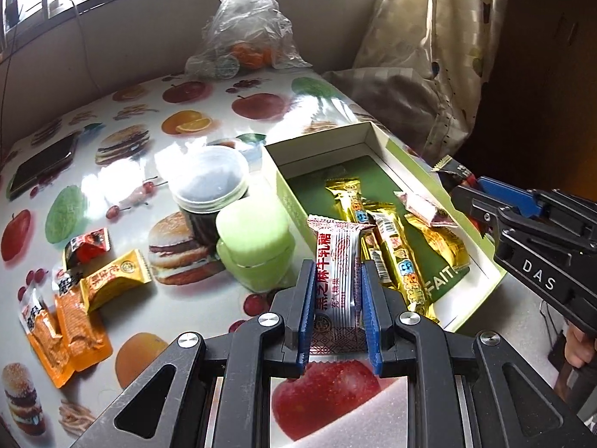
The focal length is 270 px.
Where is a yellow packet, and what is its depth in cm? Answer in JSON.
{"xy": [398, 254], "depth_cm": 22.3}
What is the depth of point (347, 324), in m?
0.101
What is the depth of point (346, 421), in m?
0.143
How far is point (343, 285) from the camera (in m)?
0.109
